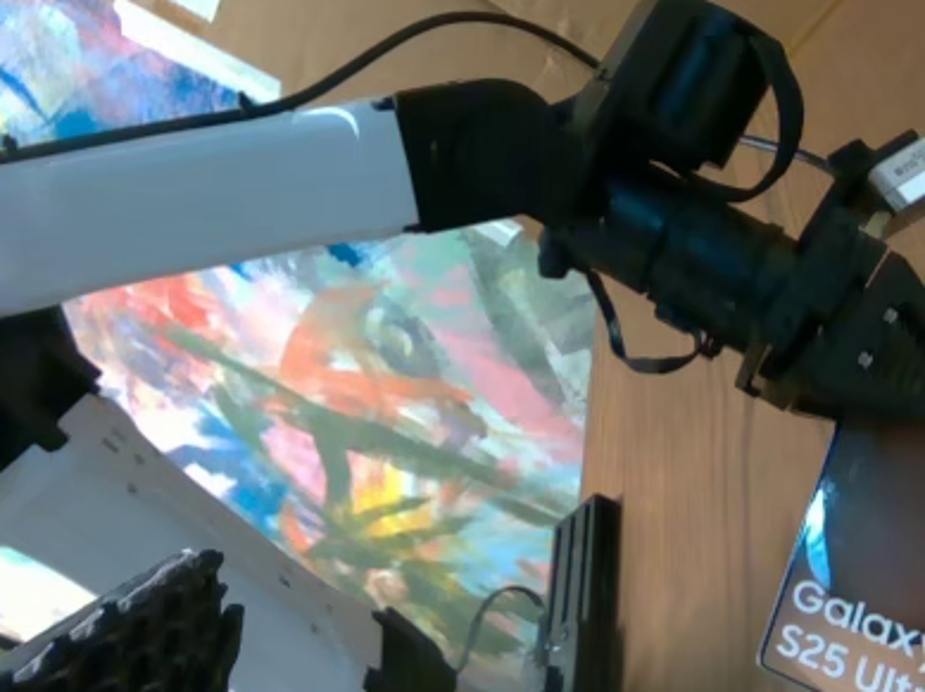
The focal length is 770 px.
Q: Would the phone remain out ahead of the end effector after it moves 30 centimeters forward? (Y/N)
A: N
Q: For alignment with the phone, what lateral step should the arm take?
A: Right by 11 centimeters
